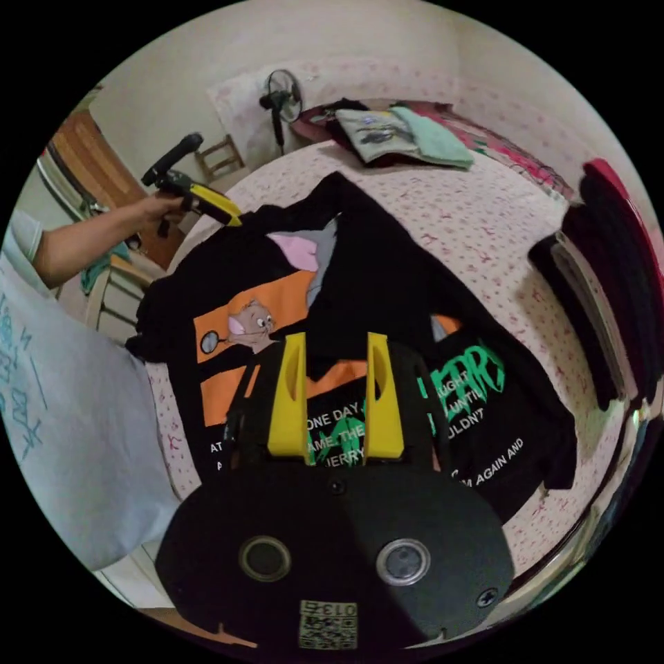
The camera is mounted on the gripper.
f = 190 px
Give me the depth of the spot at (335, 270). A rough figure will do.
About 23 cm.

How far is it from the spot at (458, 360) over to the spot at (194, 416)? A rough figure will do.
About 29 cm.

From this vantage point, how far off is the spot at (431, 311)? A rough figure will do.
About 19 cm.

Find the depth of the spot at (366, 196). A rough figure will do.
About 27 cm.

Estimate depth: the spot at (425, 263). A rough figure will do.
About 21 cm.

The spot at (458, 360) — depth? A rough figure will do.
About 17 cm.

